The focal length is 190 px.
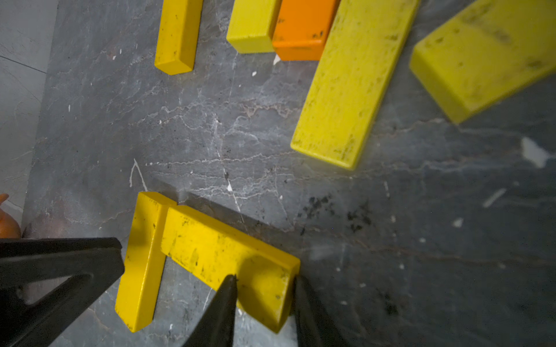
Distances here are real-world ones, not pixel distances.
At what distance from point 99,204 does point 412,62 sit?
27.8 cm

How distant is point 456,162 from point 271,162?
0.253 feet

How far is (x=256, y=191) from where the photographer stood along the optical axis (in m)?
0.112

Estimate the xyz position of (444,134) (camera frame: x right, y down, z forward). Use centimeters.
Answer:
(6.7, -1.4, 7.4)

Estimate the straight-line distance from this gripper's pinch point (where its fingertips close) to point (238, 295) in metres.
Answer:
0.015

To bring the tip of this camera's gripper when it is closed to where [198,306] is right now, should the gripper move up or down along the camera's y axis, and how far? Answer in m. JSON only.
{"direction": "down", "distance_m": 0.030}

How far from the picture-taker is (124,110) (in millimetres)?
195

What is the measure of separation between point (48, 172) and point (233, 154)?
35.9 cm

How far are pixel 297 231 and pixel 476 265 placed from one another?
0.214 ft

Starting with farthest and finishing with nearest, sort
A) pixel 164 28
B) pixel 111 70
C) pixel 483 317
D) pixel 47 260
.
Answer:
pixel 111 70 → pixel 164 28 → pixel 47 260 → pixel 483 317

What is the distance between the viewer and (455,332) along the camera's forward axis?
68 millimetres

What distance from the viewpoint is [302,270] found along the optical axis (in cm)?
9.6

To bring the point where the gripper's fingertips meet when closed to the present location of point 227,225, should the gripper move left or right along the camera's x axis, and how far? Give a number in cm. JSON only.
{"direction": "left", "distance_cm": 2.5}

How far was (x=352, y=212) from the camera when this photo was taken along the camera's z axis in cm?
8.7

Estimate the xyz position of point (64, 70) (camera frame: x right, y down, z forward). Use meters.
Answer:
(-0.313, -0.148, 0.299)

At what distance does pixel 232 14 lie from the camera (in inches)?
4.43

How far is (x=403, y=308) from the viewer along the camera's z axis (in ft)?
0.248

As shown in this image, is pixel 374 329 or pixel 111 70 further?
pixel 111 70

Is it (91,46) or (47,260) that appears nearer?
(47,260)

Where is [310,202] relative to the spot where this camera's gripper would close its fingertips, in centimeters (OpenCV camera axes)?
(2.1, -3.7, 0.1)

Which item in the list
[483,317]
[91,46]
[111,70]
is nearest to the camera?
[483,317]

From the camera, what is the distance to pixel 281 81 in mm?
110

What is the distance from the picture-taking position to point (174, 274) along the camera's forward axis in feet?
0.460

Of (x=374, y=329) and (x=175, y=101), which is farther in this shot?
(x=175, y=101)

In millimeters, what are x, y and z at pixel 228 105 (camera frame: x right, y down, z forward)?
(-26, -42, 128)

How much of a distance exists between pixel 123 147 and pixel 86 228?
0.341 ft

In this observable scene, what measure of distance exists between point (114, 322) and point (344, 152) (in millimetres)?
234
